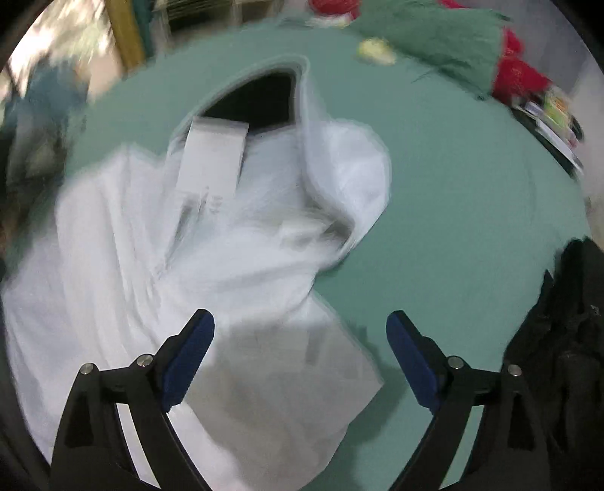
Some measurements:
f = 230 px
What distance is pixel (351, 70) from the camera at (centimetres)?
38.2 cm.
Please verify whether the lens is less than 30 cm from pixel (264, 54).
No.
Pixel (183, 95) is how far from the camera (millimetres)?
330 mm.
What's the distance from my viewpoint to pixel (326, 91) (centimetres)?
32.6 cm.
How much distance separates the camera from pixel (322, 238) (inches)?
7.6 in.
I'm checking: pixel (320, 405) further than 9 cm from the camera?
Yes.
